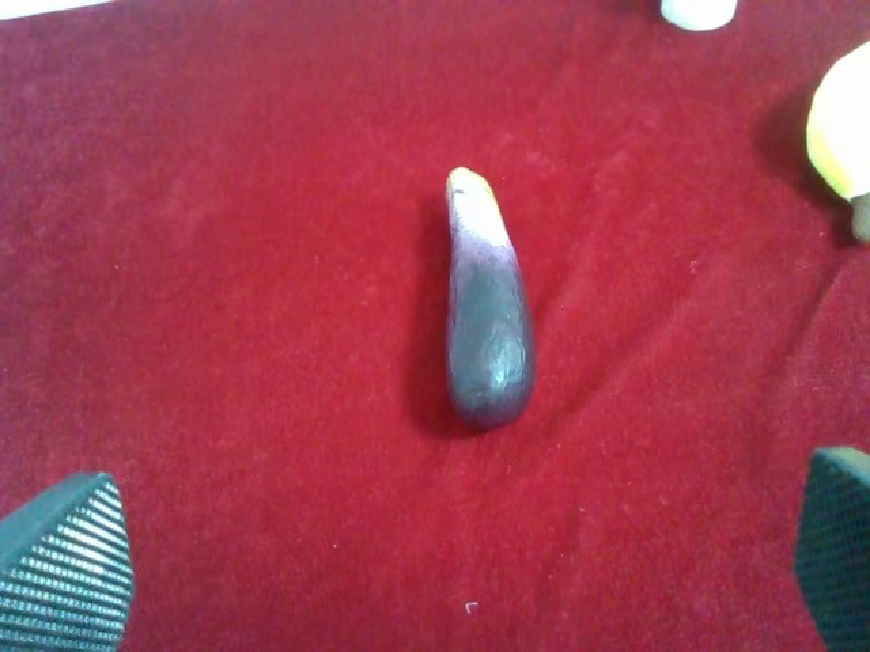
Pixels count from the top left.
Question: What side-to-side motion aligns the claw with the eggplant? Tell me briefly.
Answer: Something like 22mm right.

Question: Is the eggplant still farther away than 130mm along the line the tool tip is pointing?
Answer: yep

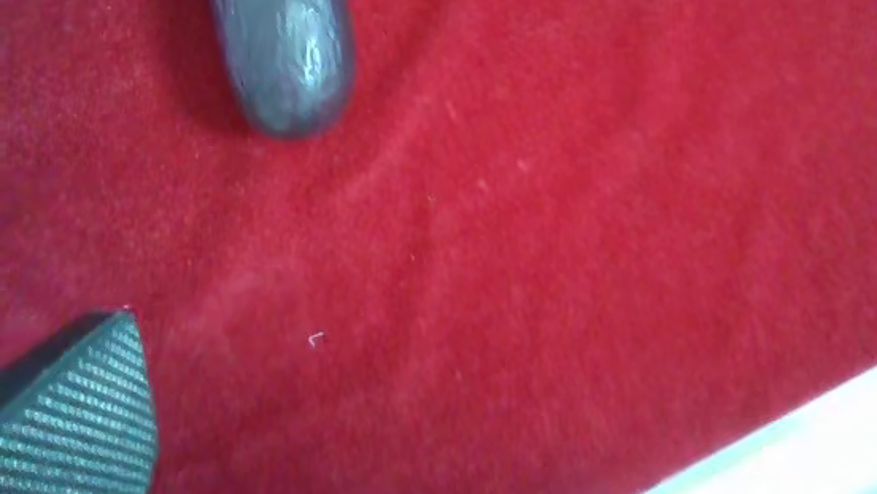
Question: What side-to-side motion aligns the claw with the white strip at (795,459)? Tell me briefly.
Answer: Something like 110mm right.

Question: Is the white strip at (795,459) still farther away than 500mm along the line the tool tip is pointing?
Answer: nope

